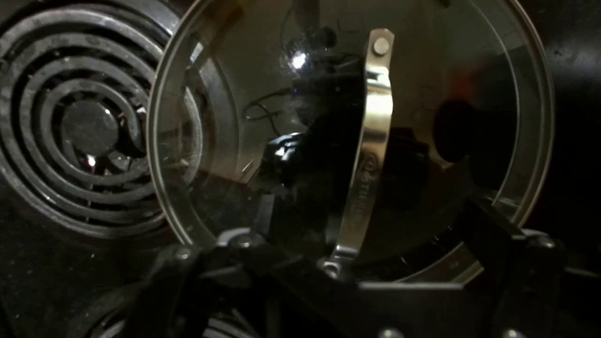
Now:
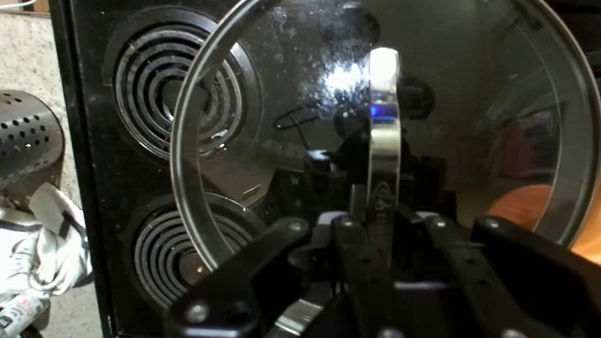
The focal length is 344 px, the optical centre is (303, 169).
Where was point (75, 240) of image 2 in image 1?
out of view
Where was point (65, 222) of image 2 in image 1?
out of view
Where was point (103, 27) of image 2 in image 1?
out of view
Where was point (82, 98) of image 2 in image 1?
out of view
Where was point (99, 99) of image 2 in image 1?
out of view
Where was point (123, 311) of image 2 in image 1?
out of view
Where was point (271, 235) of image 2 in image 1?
on the gripper
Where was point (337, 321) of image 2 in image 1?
on the gripper
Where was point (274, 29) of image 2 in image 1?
out of view
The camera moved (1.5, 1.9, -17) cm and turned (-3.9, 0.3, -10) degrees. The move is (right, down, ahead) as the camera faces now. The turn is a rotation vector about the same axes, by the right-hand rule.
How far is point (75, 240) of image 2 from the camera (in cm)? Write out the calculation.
Same point in image 1: out of view, so can't triangulate
Depth: about 52.2 cm
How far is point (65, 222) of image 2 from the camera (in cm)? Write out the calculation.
Same point in image 1: out of view, so can't triangulate
Depth: about 51.9 cm
